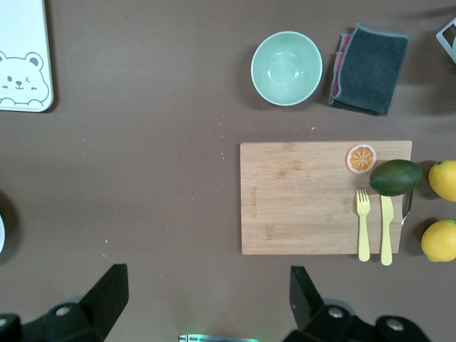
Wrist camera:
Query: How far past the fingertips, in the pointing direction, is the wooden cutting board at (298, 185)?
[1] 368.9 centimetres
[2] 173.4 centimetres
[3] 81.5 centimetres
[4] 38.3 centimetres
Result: [4]
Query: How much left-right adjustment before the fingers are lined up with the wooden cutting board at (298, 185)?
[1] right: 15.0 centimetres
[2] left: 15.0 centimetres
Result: [1]
